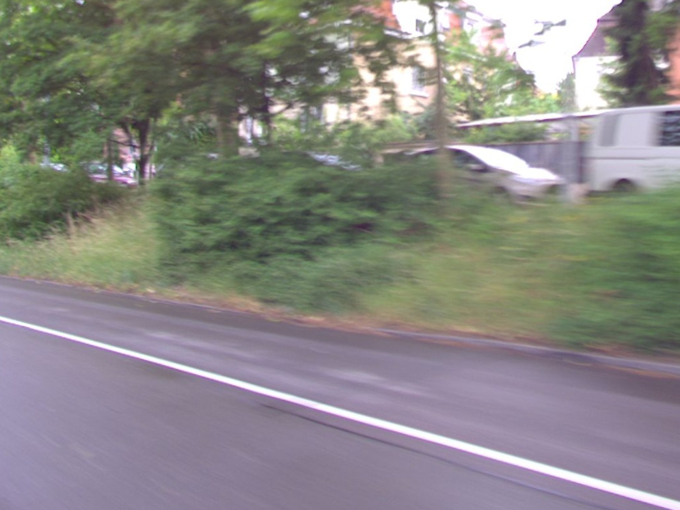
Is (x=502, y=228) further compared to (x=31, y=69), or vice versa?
(x=31, y=69)

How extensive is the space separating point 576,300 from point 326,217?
16.6ft

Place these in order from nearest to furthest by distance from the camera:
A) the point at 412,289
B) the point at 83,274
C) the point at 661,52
the point at 412,289, the point at 83,274, the point at 661,52

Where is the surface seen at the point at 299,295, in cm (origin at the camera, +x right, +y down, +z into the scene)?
(-60, 61, 1094)

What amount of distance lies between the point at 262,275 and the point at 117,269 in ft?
17.1

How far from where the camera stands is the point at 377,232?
11178 millimetres

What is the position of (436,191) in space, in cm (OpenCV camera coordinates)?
(173, -111, 1205)

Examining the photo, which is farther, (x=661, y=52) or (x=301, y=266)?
(x=661, y=52)

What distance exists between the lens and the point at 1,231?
2291 centimetres

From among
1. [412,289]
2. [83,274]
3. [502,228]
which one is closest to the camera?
[412,289]

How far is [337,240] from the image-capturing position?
11.1m

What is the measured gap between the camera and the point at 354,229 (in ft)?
38.7

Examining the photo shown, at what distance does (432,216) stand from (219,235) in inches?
148

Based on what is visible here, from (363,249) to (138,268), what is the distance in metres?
6.89

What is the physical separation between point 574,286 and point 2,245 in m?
19.1

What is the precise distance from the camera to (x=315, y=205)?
11.3 meters

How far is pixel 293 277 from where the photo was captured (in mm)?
11095

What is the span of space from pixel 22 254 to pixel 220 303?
10937 millimetres

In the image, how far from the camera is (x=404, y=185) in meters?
11.1

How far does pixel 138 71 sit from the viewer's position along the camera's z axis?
1386cm

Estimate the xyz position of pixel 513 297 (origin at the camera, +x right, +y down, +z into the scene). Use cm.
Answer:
(213, 52, 824)

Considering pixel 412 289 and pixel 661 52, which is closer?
pixel 412 289

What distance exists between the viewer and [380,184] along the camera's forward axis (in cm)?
1149
